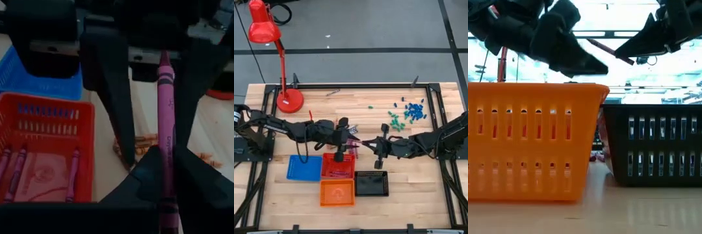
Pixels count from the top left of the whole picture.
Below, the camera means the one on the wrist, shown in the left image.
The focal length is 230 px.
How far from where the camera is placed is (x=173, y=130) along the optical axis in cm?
10.3

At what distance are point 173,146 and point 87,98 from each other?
0.321 metres

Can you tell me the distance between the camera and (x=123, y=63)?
143mm

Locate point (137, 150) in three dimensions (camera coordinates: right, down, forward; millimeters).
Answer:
(31, 48, 331)

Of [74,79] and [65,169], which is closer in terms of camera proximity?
[65,169]

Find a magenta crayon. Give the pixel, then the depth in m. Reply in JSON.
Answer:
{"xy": [165, 141], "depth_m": 0.101}

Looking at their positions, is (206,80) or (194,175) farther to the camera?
(206,80)

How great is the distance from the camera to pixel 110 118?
0.146m

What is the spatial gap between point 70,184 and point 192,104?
187mm

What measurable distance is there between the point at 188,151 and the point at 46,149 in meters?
0.246

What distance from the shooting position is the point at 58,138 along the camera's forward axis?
325 mm

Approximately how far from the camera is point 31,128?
321 mm

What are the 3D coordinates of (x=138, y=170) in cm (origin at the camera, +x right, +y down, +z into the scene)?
(0.8, 1.8, 7.8)

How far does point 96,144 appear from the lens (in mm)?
335

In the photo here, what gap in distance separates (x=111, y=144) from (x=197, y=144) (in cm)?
14.7

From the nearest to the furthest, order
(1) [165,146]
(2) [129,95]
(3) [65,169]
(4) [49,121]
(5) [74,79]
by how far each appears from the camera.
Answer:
(1) [165,146] < (2) [129,95] < (3) [65,169] < (4) [49,121] < (5) [74,79]

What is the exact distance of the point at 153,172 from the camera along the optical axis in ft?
0.249

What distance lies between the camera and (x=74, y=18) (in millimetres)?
148
